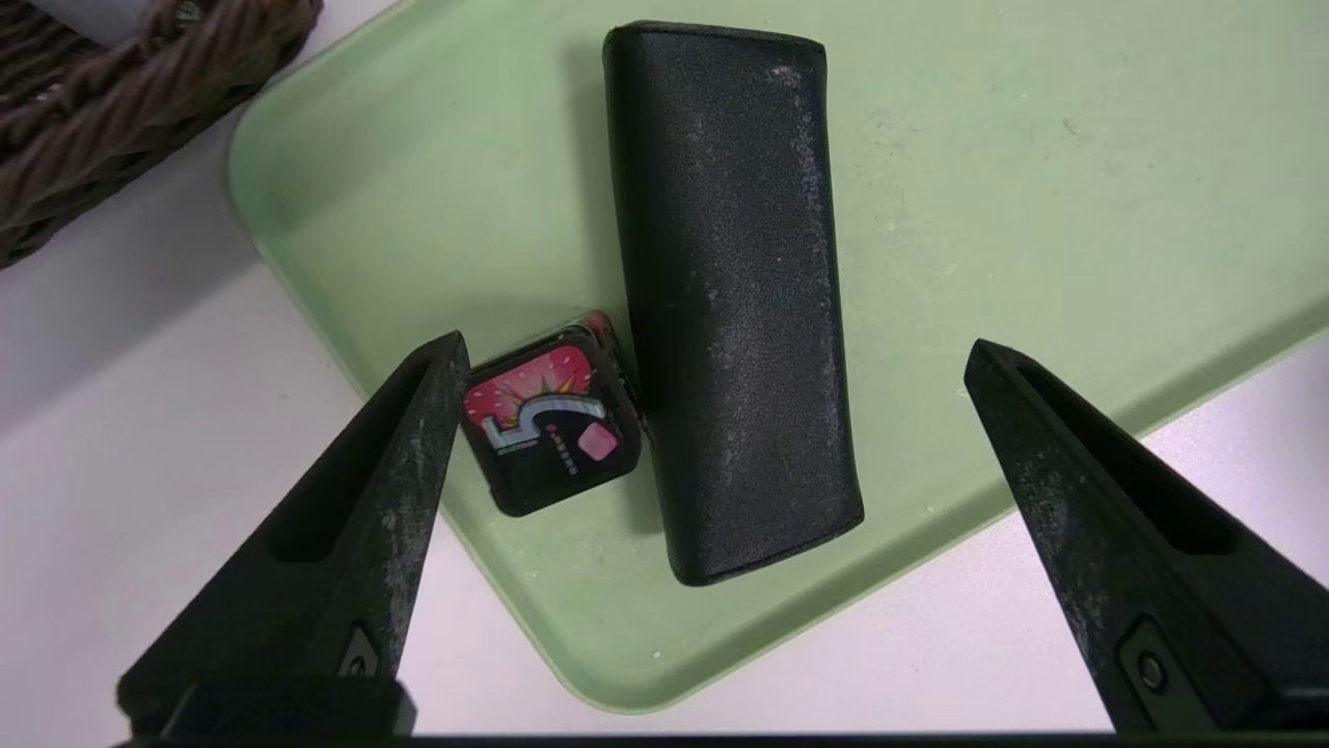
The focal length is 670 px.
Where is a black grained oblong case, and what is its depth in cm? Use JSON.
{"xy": [717, 89], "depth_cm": 20.3}
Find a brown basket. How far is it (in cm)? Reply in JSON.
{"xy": [104, 107], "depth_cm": 14.4}
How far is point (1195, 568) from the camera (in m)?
0.072
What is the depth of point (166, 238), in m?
0.244
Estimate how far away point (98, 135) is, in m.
0.146
